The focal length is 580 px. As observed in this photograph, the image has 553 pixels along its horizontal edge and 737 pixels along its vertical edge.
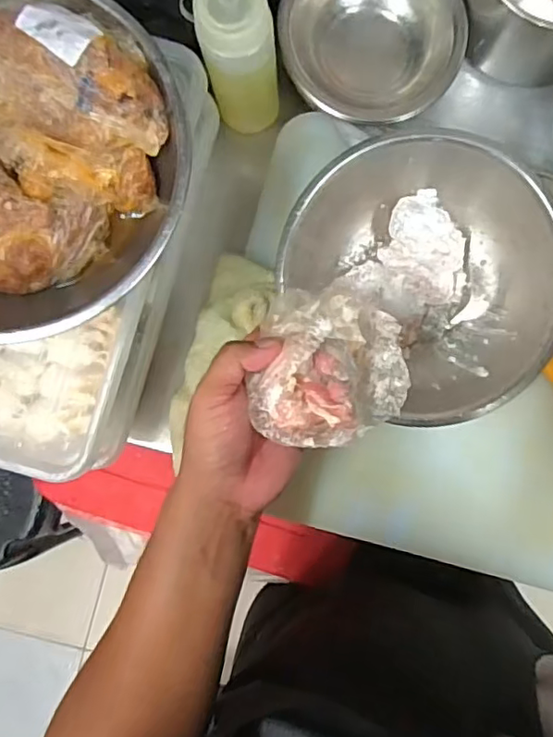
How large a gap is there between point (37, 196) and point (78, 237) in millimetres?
33

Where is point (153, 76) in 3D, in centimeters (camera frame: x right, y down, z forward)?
(-7.2, -17.5, 35.6)

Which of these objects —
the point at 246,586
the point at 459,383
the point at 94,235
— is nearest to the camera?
the point at 94,235

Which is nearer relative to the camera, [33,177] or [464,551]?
[33,177]

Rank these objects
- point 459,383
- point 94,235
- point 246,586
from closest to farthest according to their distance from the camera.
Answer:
1. point 94,235
2. point 459,383
3. point 246,586

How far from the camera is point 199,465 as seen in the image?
1.158 feet

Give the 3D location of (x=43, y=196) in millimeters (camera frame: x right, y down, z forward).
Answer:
(-144, -107, 378)

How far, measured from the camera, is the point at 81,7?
14.77 inches

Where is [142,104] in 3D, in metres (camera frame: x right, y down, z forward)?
(-0.077, -0.156, 0.353)

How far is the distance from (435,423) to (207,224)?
0.279m

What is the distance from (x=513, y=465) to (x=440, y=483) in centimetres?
6.5

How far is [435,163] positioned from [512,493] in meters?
0.285

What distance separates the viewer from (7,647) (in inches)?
56.22

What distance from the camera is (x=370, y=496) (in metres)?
0.486

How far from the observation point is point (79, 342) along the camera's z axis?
423mm

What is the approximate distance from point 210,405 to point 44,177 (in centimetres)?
17.6

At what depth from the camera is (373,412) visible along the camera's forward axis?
1.238 feet

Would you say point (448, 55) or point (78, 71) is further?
point (448, 55)

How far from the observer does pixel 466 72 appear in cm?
51.7

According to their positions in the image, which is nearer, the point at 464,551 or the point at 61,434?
the point at 61,434

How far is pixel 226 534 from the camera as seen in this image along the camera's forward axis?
0.363 metres

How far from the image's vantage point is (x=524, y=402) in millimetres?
480

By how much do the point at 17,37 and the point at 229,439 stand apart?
25.6cm
